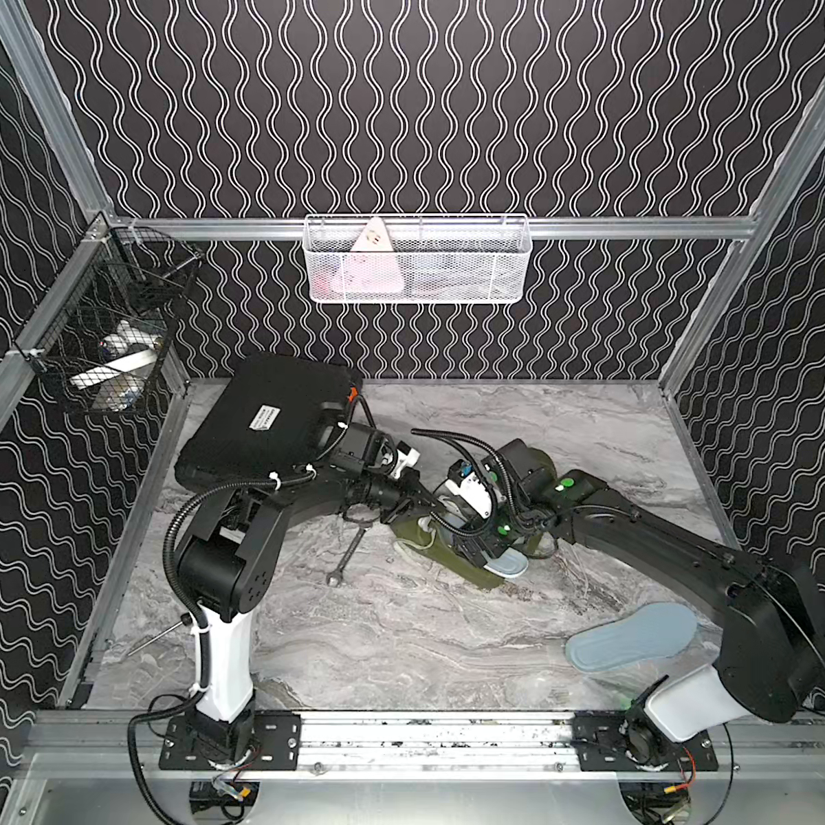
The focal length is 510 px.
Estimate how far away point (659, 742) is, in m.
0.660
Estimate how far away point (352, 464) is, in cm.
80.9
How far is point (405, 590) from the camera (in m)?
0.912
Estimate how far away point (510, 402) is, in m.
1.207
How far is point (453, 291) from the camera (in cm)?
92.1
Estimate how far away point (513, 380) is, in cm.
127.3
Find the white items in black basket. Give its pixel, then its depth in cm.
(128, 350), 86.8 cm
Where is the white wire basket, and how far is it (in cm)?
(434, 259), 130.2 cm
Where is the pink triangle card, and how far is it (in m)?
(371, 265), 0.881 m
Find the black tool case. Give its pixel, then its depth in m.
(263, 427), 1.049 m
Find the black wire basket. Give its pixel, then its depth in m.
(103, 329), 0.962 m
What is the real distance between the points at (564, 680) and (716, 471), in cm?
58.8
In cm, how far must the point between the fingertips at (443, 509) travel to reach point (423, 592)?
15.2
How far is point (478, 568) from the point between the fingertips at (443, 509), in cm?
16.7
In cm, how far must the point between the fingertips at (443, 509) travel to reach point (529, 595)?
21.4
